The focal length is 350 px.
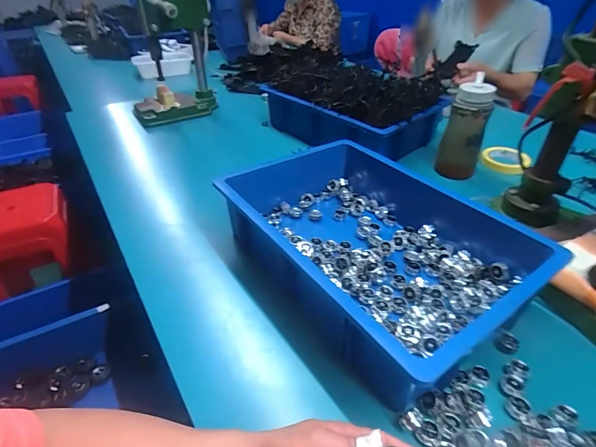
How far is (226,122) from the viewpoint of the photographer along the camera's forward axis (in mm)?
1309

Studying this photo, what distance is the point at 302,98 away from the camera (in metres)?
1.01

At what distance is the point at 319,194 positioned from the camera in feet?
2.47

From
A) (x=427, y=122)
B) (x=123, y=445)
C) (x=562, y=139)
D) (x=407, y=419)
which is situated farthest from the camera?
(x=427, y=122)

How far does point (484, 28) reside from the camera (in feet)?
5.06

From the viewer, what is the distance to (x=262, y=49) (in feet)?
7.42

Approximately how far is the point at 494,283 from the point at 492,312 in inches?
7.07

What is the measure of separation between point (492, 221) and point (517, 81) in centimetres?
119.8

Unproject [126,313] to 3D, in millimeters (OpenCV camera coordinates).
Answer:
(-361, 189, 732)

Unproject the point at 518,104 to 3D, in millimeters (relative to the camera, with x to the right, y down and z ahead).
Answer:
(937, -504, 1478)

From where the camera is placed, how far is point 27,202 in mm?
1411

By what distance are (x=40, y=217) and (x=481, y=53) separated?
1.91 metres

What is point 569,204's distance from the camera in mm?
688

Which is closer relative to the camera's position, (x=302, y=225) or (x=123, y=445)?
(x=123, y=445)

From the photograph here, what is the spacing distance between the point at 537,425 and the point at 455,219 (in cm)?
30.6

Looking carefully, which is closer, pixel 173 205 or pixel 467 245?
pixel 467 245

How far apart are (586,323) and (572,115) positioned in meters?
0.31

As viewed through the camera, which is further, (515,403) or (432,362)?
(515,403)

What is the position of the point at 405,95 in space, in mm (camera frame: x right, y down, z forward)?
(269, -322, 871)

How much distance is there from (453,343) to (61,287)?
134.1 cm

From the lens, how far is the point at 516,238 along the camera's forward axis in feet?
1.66

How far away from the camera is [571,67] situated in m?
0.49

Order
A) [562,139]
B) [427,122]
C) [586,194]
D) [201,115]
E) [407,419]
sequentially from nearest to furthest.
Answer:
[407,419] → [562,139] → [586,194] → [427,122] → [201,115]
